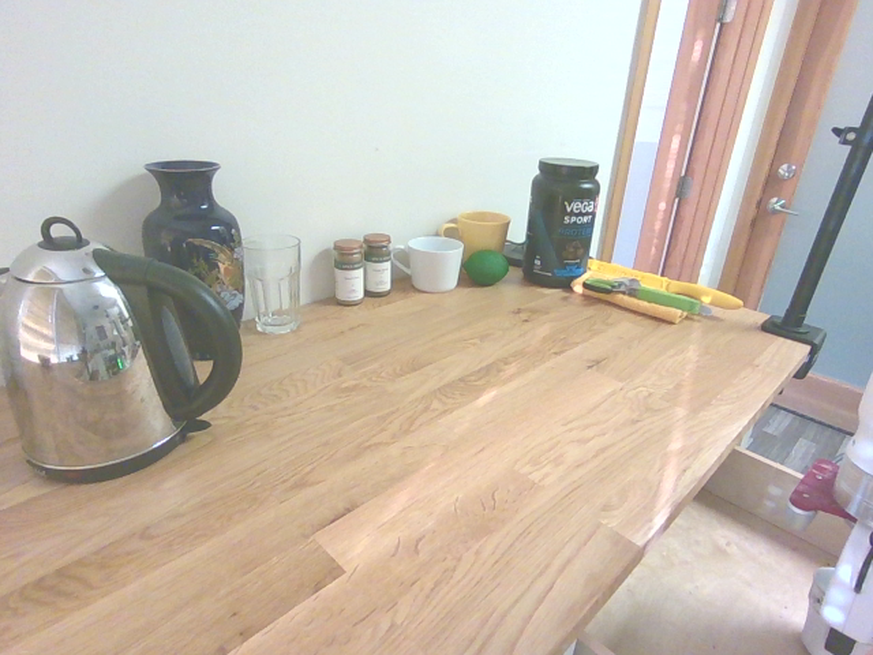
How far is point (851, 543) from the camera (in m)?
0.446
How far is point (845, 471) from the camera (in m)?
0.478
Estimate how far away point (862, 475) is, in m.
0.459
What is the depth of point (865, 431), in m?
0.456
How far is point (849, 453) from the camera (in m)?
0.476
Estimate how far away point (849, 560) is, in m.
0.434
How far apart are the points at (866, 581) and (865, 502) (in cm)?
7.2
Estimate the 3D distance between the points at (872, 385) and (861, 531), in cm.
12.9
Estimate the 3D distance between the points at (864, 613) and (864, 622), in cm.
0.8
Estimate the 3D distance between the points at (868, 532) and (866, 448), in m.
0.074
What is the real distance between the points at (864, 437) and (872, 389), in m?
0.044
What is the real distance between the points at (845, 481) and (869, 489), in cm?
2.5
